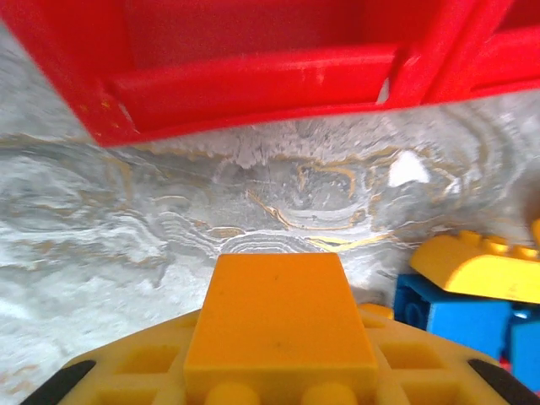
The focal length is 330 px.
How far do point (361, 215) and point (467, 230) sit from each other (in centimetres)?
5.6

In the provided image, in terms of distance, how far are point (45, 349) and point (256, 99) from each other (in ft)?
0.509

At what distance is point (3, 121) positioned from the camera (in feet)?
0.450

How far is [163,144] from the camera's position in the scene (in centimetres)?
14.7

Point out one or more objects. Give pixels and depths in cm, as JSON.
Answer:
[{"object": "orange-yellow brick", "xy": [278, 313], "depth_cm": 6.6}]

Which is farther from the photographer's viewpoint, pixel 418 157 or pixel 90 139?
pixel 418 157

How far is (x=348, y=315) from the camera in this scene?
0.217 ft

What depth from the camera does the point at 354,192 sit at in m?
0.162

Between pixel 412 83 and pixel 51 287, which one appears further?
pixel 51 287

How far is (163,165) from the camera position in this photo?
0.487 ft

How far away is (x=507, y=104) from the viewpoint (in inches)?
6.43

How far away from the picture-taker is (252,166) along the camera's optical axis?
0.154 m

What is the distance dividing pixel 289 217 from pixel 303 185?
0.055 feet

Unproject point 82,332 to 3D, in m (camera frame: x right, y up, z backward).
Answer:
(-0.093, -0.063, -0.158)

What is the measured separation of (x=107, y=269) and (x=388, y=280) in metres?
0.140

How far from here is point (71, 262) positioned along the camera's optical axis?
15.1 centimetres

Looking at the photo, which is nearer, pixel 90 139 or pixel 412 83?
pixel 412 83

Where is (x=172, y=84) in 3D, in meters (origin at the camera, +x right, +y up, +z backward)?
(-0.031, 0.037, -0.102)
